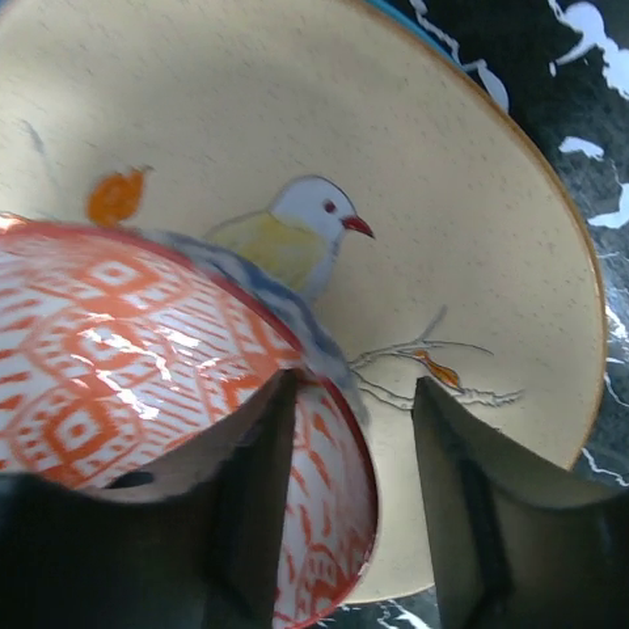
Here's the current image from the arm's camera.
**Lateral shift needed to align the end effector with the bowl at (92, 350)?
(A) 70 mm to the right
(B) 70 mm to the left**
B

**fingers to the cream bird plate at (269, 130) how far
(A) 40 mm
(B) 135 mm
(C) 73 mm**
C

